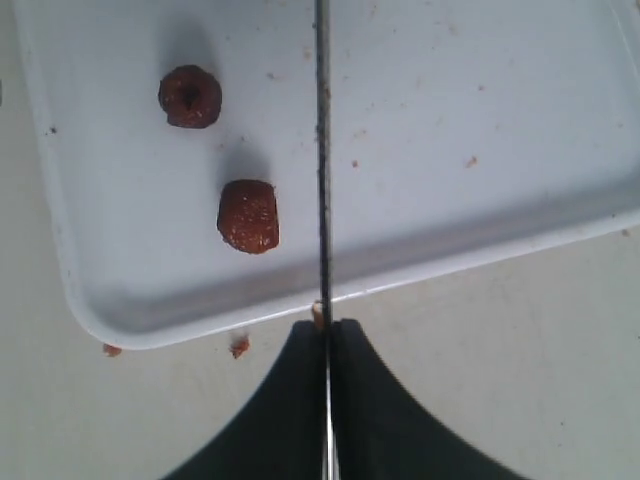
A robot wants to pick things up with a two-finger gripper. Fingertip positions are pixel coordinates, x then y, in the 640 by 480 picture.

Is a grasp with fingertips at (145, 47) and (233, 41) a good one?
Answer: No

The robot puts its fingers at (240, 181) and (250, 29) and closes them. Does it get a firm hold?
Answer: No

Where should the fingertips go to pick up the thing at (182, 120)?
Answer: [[146, 134], [240, 72]]

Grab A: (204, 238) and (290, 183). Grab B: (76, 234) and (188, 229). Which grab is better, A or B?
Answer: A

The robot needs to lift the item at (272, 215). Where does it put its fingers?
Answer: [[195, 220], [304, 217]]

